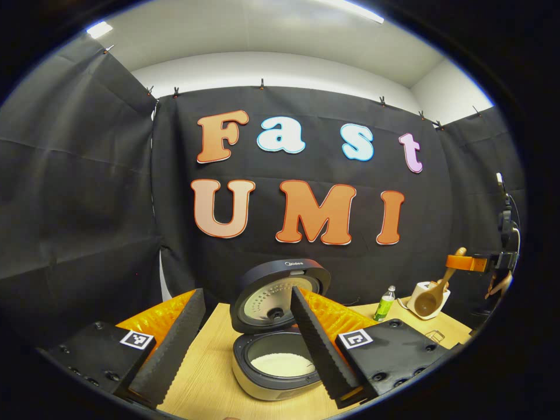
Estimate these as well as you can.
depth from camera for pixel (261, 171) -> 0.864 m
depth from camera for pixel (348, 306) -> 0.862 m
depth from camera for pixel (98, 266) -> 0.398 m
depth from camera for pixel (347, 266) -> 0.869 m
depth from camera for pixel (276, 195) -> 0.862 m
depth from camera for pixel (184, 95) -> 0.850 m
